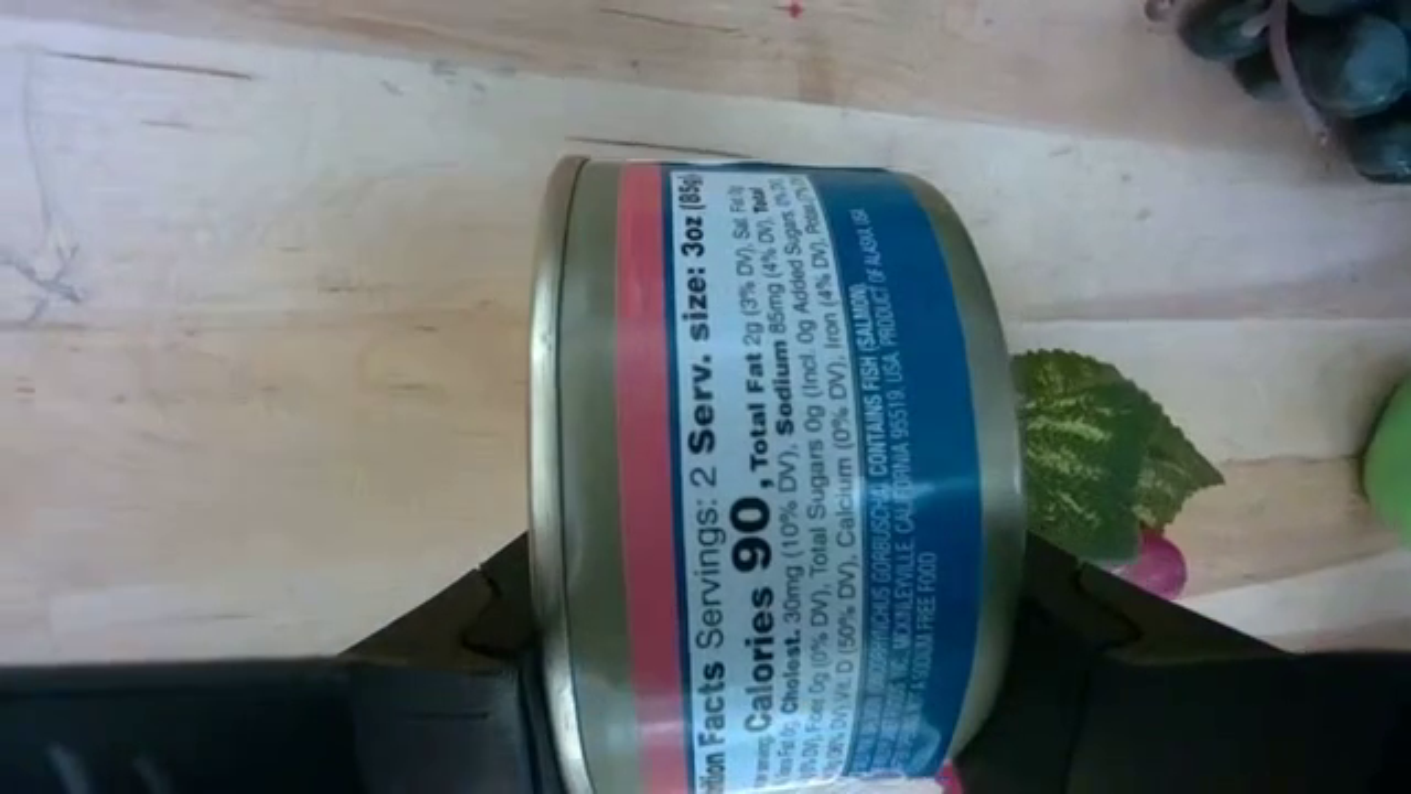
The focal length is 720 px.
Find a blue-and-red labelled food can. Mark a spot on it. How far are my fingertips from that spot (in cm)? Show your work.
Where the fingertips would meet: pixel (771, 513), depth ≈ 10.9 cm
Blue-and-red labelled food can: pixel (777, 488), depth ≈ 6.1 cm
Ahead = object depth - fingertip depth = 6.1 - 10.9 = -4.8 cm
Right of the fingertips ≈ -0.4 cm
Down from the fingertips ≈ -1.0 cm
Distance = √(ahead² + right² + down²) = √((-4.8)² + (-0.4)² + (-1.0)²) = 4.9 cm
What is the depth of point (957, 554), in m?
0.065
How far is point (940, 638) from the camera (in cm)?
6.7
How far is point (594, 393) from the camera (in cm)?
6.1
